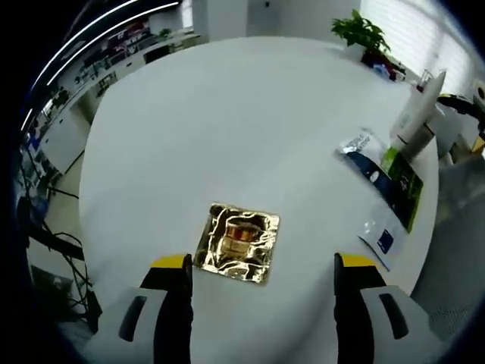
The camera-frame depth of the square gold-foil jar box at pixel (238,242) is 131 mm.
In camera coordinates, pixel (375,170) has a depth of 174 mm.
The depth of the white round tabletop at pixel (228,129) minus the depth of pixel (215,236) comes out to 67 mm.
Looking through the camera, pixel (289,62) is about 372 mm away.
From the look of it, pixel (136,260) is 113 mm from the camera.
